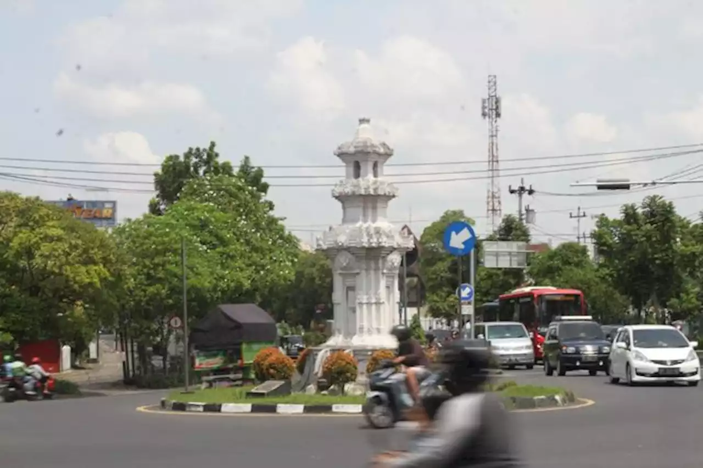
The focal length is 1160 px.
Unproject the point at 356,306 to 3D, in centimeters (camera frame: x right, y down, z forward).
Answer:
(11, 170, 2689)

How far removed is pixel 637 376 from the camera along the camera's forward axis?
26.4 m

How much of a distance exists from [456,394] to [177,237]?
126ft

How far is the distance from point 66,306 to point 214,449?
24.1 meters

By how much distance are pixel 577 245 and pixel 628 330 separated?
52331mm

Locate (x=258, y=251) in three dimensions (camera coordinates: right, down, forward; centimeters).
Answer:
(-399, 73, 4981)

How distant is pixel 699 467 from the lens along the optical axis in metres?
12.0

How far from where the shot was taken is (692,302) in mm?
55844

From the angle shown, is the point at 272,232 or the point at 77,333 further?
the point at 272,232

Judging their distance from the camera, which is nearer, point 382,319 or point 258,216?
point 382,319

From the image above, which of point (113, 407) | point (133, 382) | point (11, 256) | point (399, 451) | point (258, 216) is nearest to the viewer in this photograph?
point (399, 451)

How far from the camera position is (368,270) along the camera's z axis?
2689 centimetres

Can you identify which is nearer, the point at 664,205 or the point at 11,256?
the point at 11,256

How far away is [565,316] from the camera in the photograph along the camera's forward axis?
47.9 meters

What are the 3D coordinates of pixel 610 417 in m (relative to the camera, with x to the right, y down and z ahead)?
(4.07, 2.89, 18.17)

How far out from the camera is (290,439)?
51.4ft

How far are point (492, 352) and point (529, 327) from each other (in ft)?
143

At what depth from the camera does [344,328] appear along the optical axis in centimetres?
2723

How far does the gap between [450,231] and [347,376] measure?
4709mm

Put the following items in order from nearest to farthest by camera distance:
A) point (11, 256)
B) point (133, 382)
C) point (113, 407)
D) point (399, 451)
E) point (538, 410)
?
1. point (399, 451)
2. point (538, 410)
3. point (113, 407)
4. point (11, 256)
5. point (133, 382)

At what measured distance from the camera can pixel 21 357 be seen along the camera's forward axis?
128 feet

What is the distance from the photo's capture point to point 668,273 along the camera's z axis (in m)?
50.6

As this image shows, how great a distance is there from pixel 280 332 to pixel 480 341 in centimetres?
6402
